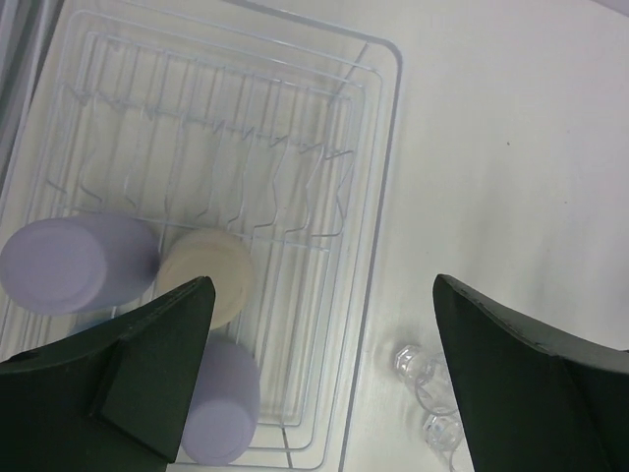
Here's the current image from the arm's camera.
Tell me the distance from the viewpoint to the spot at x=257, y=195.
Close to 42.2 centimeters.
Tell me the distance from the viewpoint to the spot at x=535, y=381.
Close to 7.6 centimeters.
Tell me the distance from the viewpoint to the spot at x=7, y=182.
Close to 36.8 centimeters.
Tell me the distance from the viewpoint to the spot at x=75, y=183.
Close to 38.2 centimeters.
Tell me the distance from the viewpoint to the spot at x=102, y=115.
Close to 39.1 centimeters.
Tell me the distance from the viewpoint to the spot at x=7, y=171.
Close to 37.1 centimeters.
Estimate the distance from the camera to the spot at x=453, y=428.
Roughly 45.7 centimeters.
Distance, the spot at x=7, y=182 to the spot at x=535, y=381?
Estimated: 46.0 centimeters.
